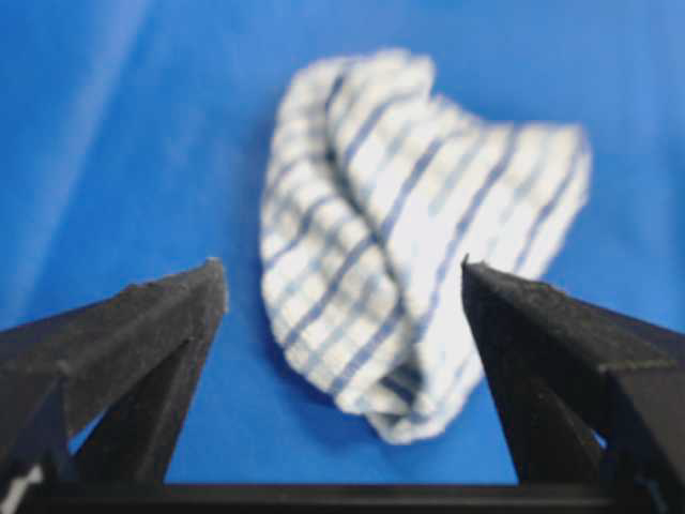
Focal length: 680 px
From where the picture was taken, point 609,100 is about 0.35 m away.
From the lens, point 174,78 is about 0.35 m away.
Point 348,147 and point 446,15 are 0.16 m apart.
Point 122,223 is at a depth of 0.30 m.
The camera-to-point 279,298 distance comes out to 0.26 m.
